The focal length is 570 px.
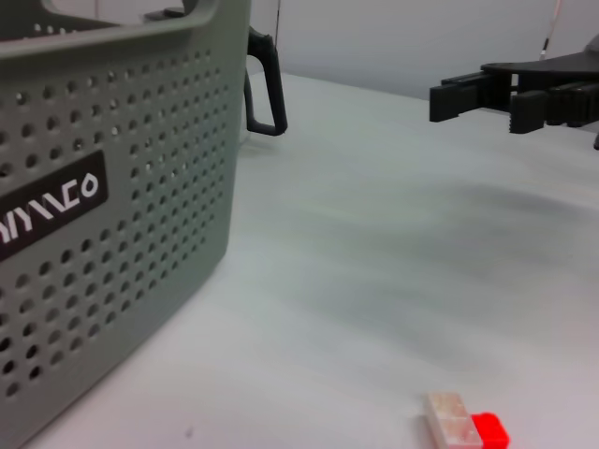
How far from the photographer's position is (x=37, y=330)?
20.9 cm

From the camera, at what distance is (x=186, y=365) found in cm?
28.5

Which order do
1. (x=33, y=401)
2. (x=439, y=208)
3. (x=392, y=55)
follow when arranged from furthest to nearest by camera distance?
(x=392, y=55) > (x=439, y=208) > (x=33, y=401)

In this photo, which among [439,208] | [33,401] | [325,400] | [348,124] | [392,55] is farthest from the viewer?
[392,55]

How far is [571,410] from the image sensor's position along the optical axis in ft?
0.937

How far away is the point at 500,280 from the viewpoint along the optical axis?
391 mm

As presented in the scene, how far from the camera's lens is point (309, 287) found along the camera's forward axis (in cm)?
35.9

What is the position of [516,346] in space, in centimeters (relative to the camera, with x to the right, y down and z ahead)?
(12.7, 6.7, 32.7)

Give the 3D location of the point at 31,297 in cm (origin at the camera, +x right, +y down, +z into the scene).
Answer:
(-9.2, 2.4, 20.2)

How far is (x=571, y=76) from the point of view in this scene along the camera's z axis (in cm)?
30.7

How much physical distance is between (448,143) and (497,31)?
264 millimetres

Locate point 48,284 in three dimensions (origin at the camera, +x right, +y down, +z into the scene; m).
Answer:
(-0.089, 0.020, 0.208)

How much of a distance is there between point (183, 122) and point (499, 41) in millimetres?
679

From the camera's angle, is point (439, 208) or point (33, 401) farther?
point (439, 208)

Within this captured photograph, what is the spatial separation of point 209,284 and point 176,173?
99 mm

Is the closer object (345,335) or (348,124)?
(345,335)

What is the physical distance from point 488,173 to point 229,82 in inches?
14.06

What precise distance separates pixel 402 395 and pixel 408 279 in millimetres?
112

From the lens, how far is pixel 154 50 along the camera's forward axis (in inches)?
8.94

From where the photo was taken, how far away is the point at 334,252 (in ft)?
1.321

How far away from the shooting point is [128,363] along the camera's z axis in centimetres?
28.2

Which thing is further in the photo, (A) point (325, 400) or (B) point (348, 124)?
(B) point (348, 124)

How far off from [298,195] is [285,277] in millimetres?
132
